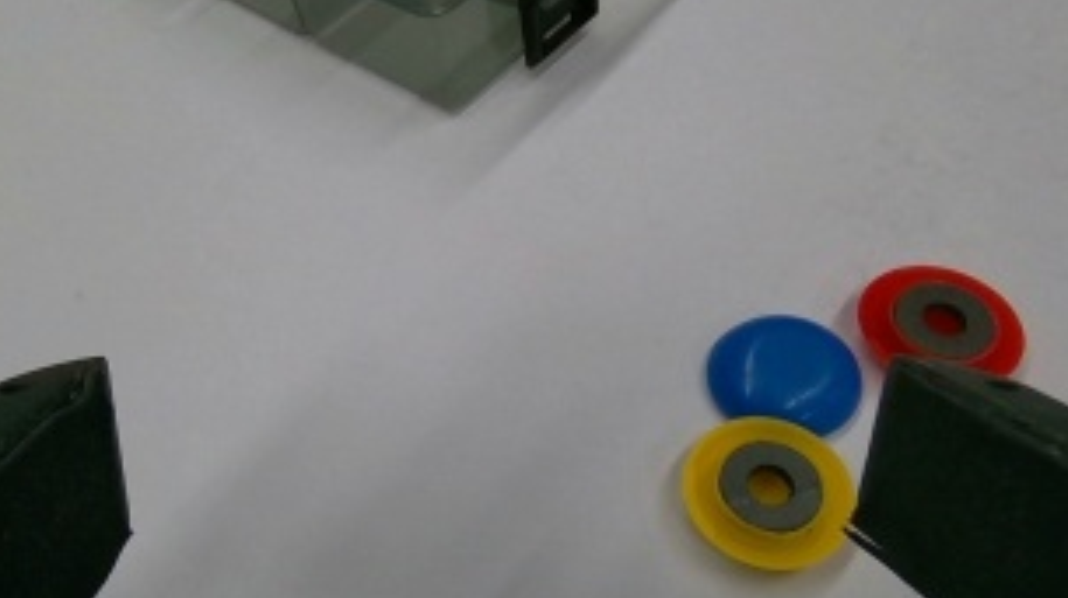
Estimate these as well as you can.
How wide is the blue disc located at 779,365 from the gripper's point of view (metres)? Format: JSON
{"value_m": 0.029}
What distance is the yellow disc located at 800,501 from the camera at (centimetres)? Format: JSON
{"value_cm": 13.4}
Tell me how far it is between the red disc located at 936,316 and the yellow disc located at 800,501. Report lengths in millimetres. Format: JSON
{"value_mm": 50}
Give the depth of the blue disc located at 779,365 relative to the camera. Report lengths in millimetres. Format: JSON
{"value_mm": 150}
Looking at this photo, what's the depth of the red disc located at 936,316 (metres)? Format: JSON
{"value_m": 0.148}
